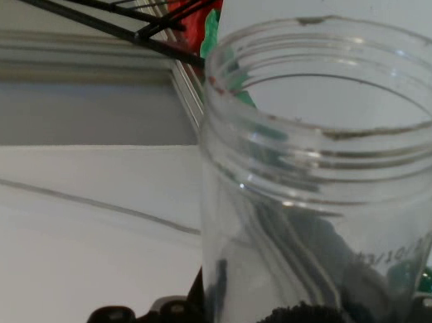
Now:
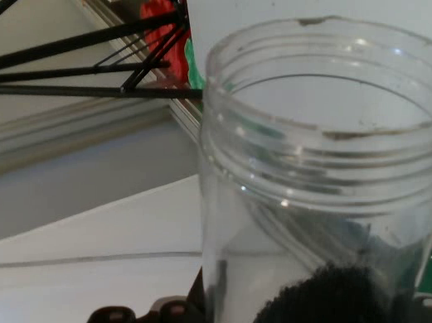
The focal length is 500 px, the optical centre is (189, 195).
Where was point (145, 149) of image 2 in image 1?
[136, 104]
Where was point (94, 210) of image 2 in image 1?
[69, 147]
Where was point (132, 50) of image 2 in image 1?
[149, 2]
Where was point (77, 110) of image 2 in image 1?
[79, 43]
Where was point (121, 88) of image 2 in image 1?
[136, 33]
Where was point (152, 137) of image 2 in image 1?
[146, 95]
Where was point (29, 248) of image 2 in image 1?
out of view
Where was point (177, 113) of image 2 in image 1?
[178, 79]
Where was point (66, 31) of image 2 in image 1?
out of view
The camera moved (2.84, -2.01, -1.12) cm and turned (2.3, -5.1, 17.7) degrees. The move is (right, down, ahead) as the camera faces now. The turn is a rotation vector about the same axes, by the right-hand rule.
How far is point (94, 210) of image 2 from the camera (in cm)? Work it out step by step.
Match in image 1: (69, 147)
Lens distortion: small
Corrected for the turn = (69, 147) rotated by (-2.3, 5.1, -17.7) degrees = (109, 199)
Disparity in x = 109 − 94 = 15 px
Pixels from centre = 109 − 189 = -80 px
Depth = (focal length × move right − pixels from centre × move ahead) ÷ disparity = (500 × 2.84 − (-80) × (-1.12)) ÷ 15 = (1420 − 89.6) ÷ 15 = 1330.4 ÷ 15 = 88.7 cm
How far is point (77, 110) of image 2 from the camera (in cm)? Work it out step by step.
Match in image 1: (79, 43)
Lens distortion: small
Corrected for the turn = (79, 43) rotated by (-2.3, 5.1, -17.7) degrees = (89, 100)
Disparity in x = 89 − 77 = 12 px
Pixels from centre = 89 − 189 = -100 px
Depth = (focal length × move right − pixels from centre × move ahead) ÷ disparity = (500 × 2.84 − (-100) × (-1.12)) ÷ 12 = (1420 − 112) ÷ 12 = 1308 ÷ 12 = 109.0 cm
